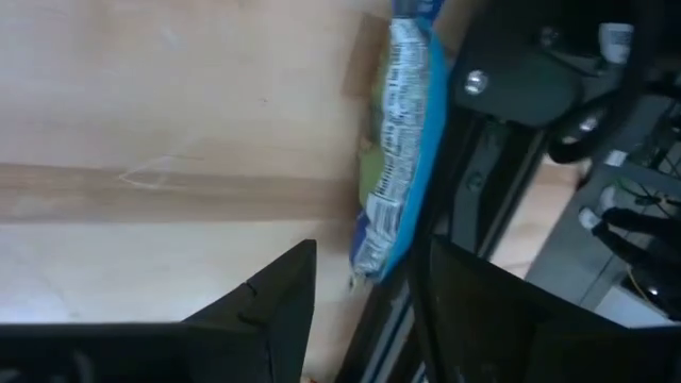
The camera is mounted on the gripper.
> Side of the frame rail at 500,160 with respect to the end effector: left or right? Reply in plain English.
right
> Along the gripper's pointing direction, how far is the fingertip plane from the frame rail at 500,160, in m? No need to be exact. Reply in plain English.
Roughly 0.07 meters.
